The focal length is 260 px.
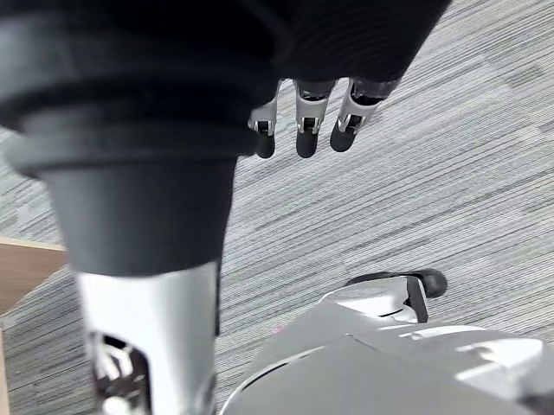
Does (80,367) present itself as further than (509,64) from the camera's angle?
Yes

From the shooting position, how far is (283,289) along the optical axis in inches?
24.48

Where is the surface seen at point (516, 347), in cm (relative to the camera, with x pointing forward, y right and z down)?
(13.2, 12.8, 6.7)

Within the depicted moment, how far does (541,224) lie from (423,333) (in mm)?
592

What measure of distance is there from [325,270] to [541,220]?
0.445 metres

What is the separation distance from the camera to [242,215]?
2.256ft

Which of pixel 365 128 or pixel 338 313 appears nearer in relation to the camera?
pixel 338 313

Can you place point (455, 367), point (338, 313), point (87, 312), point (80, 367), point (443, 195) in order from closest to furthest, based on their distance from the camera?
1. point (87, 312)
2. point (455, 367)
3. point (338, 313)
4. point (443, 195)
5. point (80, 367)

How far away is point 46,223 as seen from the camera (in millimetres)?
875

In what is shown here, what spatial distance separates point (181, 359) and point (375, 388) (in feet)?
0.270

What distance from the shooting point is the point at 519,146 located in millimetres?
549

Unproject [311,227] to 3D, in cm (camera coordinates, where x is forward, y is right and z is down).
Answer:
(63.2, 10.1, 2.3)

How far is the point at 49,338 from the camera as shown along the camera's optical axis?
0.784m

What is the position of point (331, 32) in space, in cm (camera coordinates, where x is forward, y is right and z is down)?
(6.1, 1.5, -4.4)

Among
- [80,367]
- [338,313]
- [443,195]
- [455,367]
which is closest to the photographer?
[455,367]

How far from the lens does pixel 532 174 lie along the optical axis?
20.98 inches

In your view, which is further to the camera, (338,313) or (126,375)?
(338,313)

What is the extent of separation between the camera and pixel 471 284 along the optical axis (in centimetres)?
52.5

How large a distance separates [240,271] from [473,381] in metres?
0.577

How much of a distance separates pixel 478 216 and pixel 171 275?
2.202 feet

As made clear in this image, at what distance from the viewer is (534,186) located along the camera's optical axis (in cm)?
52.9

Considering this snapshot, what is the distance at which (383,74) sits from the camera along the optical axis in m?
0.081

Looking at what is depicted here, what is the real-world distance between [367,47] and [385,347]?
13.3 centimetres
